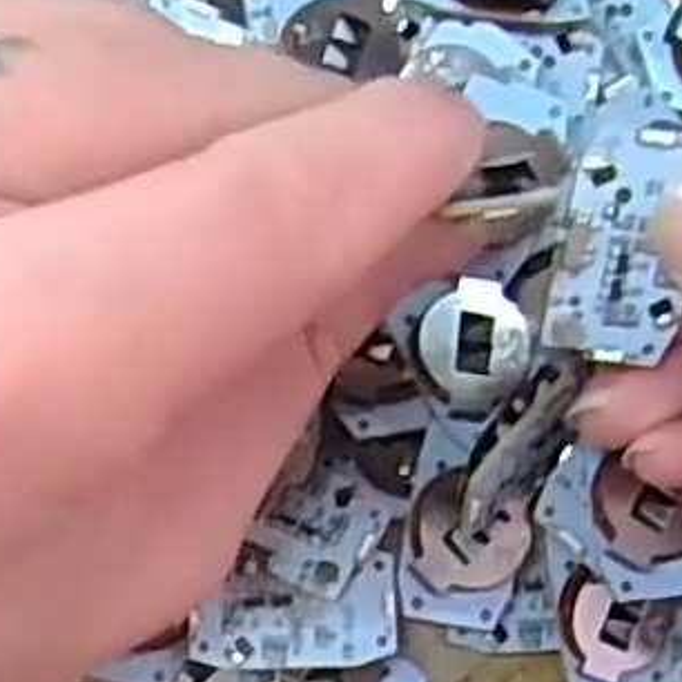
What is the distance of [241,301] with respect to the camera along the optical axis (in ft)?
0.42

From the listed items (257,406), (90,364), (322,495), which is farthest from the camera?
(322,495)

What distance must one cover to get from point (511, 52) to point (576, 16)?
0.46 inches

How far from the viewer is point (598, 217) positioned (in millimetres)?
170

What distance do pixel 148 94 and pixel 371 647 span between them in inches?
3.73

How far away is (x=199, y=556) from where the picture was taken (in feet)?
0.53

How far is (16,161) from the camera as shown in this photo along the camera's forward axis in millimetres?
125

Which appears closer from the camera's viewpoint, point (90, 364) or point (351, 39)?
point (90, 364)

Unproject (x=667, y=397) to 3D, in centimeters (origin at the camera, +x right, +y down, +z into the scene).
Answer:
(4.3, 0.7, 18.0)

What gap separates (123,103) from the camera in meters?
0.13

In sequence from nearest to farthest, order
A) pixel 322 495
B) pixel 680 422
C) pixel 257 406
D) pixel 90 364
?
1. pixel 90 364
2. pixel 257 406
3. pixel 680 422
4. pixel 322 495

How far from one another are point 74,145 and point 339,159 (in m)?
0.03

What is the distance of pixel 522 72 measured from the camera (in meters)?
0.21

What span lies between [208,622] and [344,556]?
0.02m

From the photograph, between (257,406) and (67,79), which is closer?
(67,79)

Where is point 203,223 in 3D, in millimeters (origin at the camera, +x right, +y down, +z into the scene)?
(-13, -11, 128)

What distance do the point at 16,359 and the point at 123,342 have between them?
0.01 m

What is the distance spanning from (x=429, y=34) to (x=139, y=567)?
0.321 ft

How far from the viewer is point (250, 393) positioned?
0.520 ft

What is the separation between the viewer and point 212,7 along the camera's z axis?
21.6cm

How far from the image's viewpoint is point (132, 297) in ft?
0.40

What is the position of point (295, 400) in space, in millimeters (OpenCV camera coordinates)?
(-5, 7, 164)

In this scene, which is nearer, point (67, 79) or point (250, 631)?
point (67, 79)
